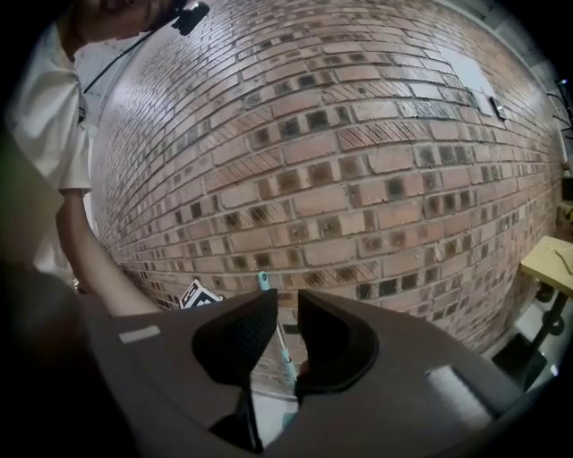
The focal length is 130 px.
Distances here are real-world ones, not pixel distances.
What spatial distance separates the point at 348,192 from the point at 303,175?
0.104 metres

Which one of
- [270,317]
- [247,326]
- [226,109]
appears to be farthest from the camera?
[226,109]

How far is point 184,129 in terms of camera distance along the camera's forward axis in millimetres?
343

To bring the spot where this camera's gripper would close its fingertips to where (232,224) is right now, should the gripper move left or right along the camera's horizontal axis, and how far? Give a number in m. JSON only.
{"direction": "left", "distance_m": 0.138}

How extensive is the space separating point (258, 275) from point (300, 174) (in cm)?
28.1

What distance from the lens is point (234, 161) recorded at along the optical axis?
1.038 feet

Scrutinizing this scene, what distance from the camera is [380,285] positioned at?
27.9 centimetres

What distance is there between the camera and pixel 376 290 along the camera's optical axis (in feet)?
0.927

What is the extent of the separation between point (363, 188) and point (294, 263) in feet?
0.761

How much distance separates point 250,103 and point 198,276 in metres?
0.575

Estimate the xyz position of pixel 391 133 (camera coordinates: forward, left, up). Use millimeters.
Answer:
(219, -231, 201)

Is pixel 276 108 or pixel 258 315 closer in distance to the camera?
pixel 258 315

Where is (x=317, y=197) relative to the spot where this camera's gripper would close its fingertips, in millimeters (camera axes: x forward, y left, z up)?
(177, -74, 112)

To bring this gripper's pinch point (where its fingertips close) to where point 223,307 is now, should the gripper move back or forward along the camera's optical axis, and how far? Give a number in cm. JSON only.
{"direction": "back", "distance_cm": 4.0}

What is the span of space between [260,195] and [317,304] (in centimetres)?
27.7

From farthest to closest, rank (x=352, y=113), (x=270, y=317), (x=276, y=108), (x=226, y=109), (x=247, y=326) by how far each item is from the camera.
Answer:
1. (x=226, y=109)
2. (x=276, y=108)
3. (x=352, y=113)
4. (x=270, y=317)
5. (x=247, y=326)

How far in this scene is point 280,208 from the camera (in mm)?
308

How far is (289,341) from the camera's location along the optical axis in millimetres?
375

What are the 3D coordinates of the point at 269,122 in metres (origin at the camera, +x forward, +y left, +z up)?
(0.279, 0.042, 0.246)

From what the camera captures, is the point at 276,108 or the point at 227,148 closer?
the point at 276,108

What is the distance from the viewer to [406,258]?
0.832 feet

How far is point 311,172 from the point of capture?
278 millimetres

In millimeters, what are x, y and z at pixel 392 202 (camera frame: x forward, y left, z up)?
(245, -228, 48)

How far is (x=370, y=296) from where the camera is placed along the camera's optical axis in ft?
0.948

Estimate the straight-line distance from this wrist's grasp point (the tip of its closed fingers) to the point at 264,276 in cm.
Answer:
26.2

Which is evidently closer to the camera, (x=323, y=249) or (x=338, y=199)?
(x=338, y=199)

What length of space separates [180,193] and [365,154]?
54.6 centimetres
